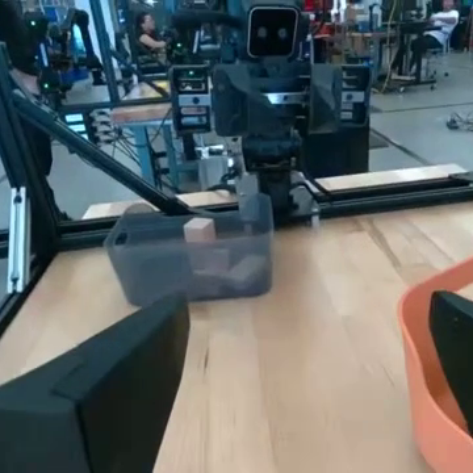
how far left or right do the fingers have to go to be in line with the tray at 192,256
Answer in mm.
106 mm to the left or so.
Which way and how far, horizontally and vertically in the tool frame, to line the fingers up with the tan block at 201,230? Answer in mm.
Move the gripper 108 mm to the left and 128 mm down.
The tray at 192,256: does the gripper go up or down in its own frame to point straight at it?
To aim directly at the tray at 192,256, the end effector must shift, in its own frame, down.
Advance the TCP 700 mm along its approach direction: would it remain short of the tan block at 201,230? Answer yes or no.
No.
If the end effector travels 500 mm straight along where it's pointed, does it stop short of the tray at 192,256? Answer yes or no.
No.
